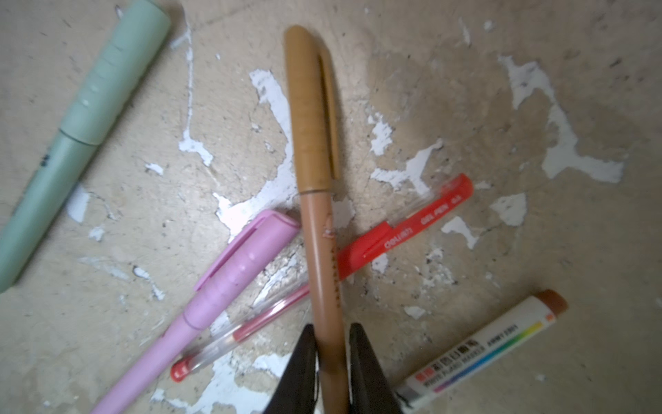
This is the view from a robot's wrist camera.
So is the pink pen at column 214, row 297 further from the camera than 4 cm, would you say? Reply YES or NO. YES
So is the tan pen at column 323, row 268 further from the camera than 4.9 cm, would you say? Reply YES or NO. YES
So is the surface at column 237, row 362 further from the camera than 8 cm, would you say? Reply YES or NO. YES
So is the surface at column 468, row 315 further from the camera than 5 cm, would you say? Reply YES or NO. YES
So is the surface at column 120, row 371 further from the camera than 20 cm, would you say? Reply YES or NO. NO
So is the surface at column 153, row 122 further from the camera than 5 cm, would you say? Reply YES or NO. YES
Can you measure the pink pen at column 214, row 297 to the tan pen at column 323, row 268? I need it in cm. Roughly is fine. 5
